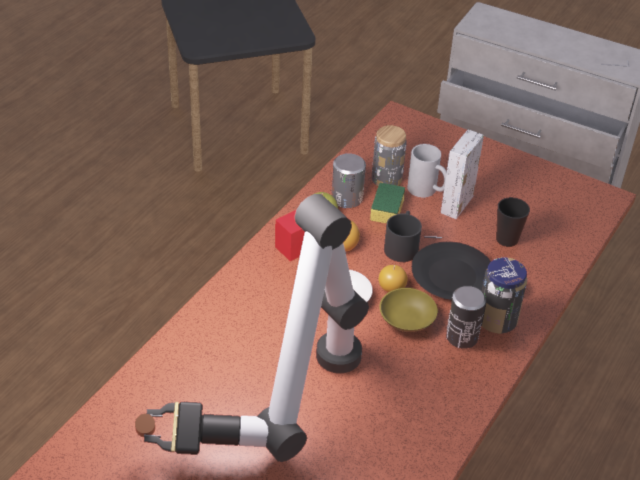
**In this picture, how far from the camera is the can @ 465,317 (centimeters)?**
219

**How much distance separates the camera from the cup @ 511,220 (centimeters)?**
242

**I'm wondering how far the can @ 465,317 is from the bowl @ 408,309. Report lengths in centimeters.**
17

